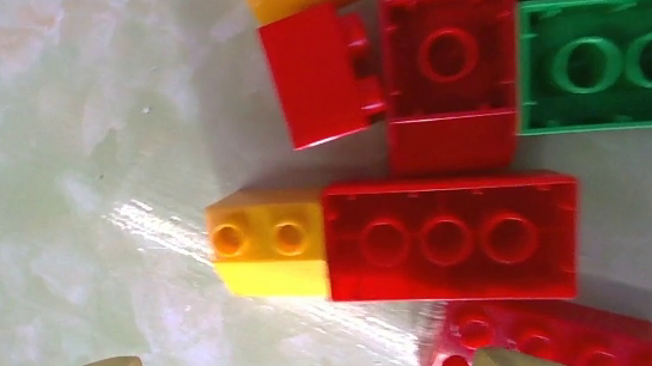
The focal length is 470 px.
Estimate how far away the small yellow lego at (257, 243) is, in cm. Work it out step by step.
Actual span ≈ 3.0 cm
Edges: (210, 244), (323, 242)
Span in the image = √((323 − 210)² + (244 − 242)²) = 113 px
Depth = focal length × actual span / span in the image = 470 × 3.0 / 113 = 12.5 cm
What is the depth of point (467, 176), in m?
0.125
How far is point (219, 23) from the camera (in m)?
0.146
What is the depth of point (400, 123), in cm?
12.0
